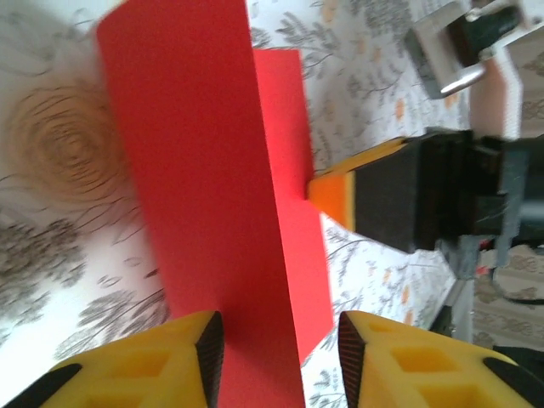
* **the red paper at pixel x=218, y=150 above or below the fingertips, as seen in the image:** Above
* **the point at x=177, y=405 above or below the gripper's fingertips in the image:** Below
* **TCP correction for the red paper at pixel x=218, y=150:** Left 0.02 meters, up 0.05 meters
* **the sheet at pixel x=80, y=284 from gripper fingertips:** 0.07 meters
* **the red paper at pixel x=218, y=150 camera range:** 0.09 meters
